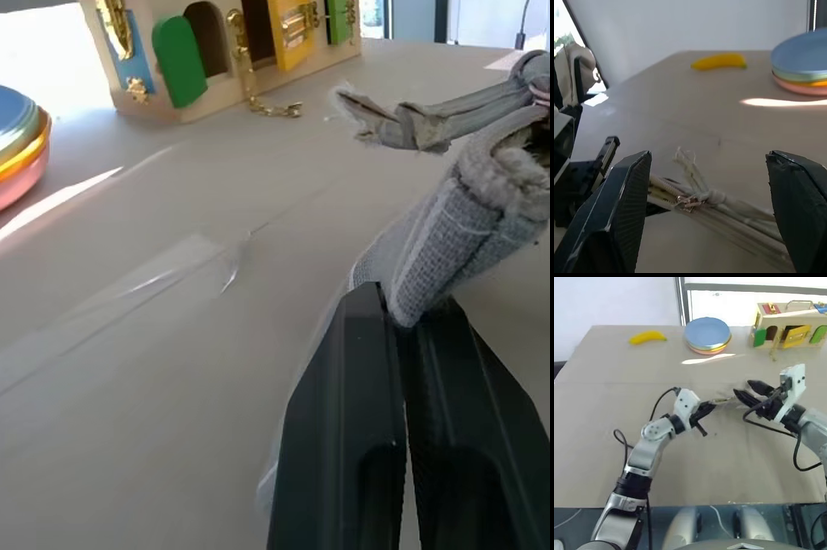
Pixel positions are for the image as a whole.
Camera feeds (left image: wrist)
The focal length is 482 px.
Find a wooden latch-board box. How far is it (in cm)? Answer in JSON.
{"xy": [219, 32], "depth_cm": 45.0}
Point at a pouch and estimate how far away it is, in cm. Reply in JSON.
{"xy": [492, 199], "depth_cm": 6.2}
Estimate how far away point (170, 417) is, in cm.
16.8
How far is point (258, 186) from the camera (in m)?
0.32
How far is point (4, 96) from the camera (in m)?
0.36
